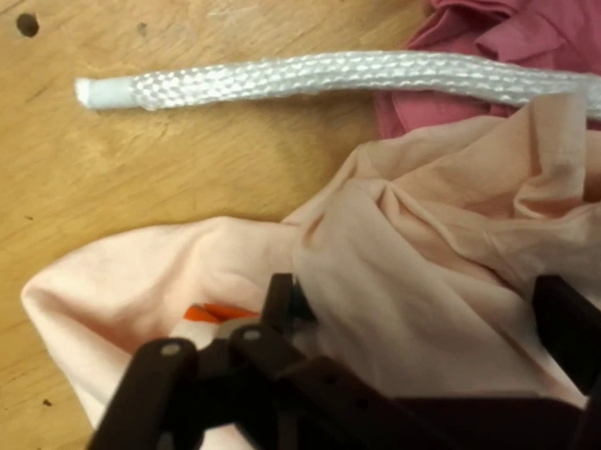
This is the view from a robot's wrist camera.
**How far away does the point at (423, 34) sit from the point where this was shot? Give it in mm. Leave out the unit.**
177

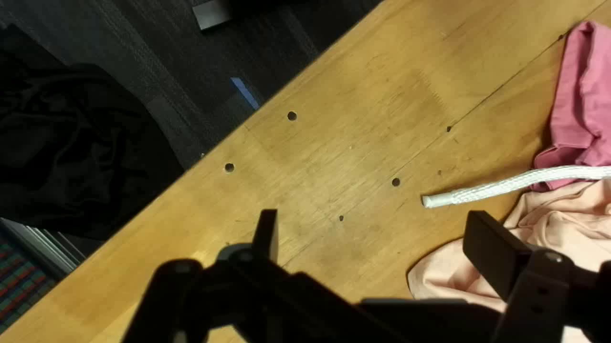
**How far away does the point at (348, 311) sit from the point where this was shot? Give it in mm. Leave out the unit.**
83

